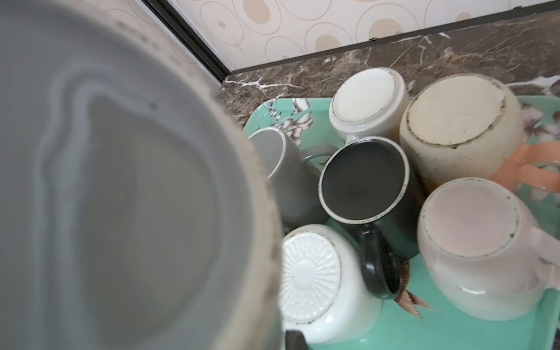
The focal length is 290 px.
Question: Distance of the spot at (394, 137) from camera < 51 centimetres?
Answer: yes

Question: What's the as-the-crow-flies distance from the spot at (510, 173) to the spot at (333, 296)? Round it.
Answer: I'd say 17 centimetres.

Question: The spot at (331, 348) or the spot at (417, 137): which one is farther away from the camera?
Answer: I think the spot at (331, 348).

Question: How far from the camera would you say the spot at (427, 279) is? Round it.
Answer: It's 27 centimetres away.

Question: depth of the spot at (289, 283)
Round it.
Answer: Close to 25 centimetres.

